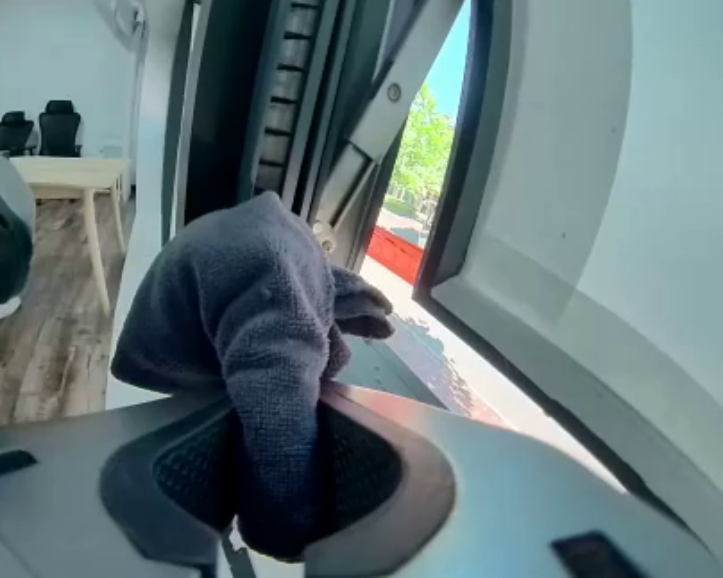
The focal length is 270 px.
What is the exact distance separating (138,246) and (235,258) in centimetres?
201.9

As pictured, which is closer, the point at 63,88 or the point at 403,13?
the point at 403,13

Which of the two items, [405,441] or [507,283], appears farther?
[507,283]

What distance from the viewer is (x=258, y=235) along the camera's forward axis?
8.8cm

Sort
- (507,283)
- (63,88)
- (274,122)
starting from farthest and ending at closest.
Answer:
(63,88) > (507,283) > (274,122)

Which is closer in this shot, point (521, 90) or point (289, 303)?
point (289, 303)

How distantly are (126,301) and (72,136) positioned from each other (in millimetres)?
2296

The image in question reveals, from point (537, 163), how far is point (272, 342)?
0.213 metres

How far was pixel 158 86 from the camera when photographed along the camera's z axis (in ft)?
4.263

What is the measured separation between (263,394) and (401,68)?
0.573 feet

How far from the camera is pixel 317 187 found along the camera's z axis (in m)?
0.125

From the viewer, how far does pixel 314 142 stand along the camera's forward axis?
110 millimetres

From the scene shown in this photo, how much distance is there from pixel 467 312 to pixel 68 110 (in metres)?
3.644

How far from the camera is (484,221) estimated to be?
0.220 m

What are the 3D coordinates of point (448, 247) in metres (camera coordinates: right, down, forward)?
(0.070, -0.032, 0.218)

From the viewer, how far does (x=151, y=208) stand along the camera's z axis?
5.899ft

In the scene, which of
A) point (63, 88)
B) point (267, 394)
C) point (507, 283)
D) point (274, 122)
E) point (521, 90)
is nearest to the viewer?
point (267, 394)

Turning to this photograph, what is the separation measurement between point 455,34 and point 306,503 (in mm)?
267

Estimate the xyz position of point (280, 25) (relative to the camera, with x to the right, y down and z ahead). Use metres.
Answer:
(-0.028, -0.111, 0.079)

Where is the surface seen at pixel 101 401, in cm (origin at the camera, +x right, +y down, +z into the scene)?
(-97.3, 49.4, 72.4)

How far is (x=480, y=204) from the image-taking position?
21.4 centimetres

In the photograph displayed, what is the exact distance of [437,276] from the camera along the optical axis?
0.230 meters

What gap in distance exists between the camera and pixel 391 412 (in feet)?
0.283
